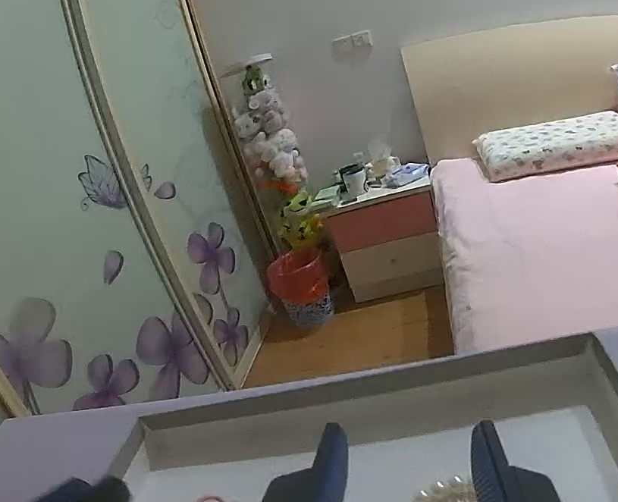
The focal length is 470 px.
Prompt: Along the viewing direction, how far away is pixel (133, 166)? (Unit: metres)
Response: 1.47

Prompt: Give the depth of pixel (127, 170) relative to the camera. (Unit: metres)
Response: 1.46

Prompt: Looking at this photo, what's the depth of pixel (465, 157)? (Unit: metres)
Response: 1.97

Prompt: Say the depth of pixel (343, 201). (Unit: metres)
Response: 1.95

Prompt: What is the depth value of pixel (152, 66)? (Unit: metres)
Response: 1.71

Prompt: Let me know the depth of pixel (336, 348). (Unit: metres)
Response: 1.80

Prompt: Between pixel (336, 348) and pixel (419, 126), what's the distance? (Unit: metres)
Response: 1.05

Prompt: What is the depth value of pixel (419, 126)? (Unit: metres)
Response: 2.02

